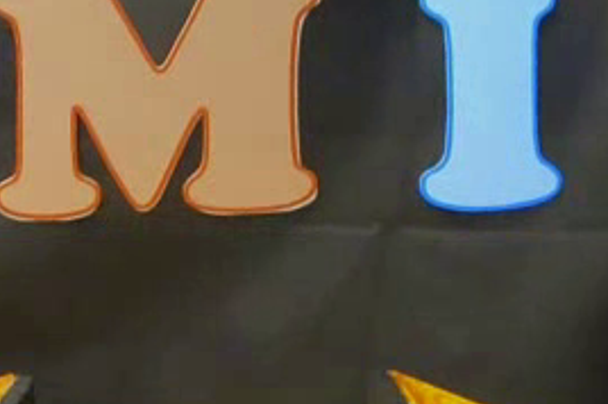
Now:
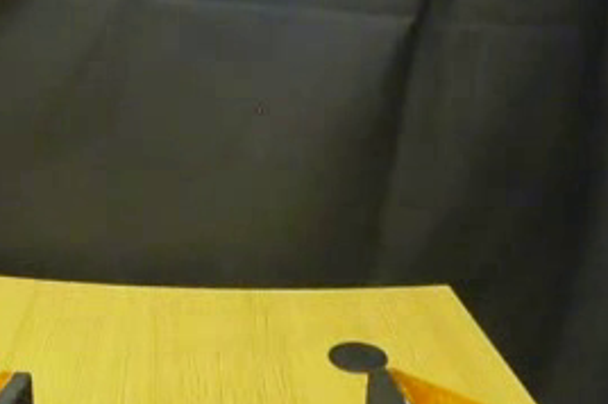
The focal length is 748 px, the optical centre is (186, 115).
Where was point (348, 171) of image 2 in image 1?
[595, 379]
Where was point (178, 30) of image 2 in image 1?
[430, 260]
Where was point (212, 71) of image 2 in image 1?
[471, 296]
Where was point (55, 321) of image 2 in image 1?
out of view
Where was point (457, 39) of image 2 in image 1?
out of view
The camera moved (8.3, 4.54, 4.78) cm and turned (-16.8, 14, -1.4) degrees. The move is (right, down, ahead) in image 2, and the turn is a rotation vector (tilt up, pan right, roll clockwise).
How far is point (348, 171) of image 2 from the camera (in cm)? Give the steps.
Match in image 1: (595, 379)
Lens distortion: too large to triangulate
Depth by eye: about 81.6 cm
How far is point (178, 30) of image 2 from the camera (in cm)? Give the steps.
Match in image 1: (430, 260)
Lens distortion: too large to triangulate
Depth by eye: about 75.6 cm
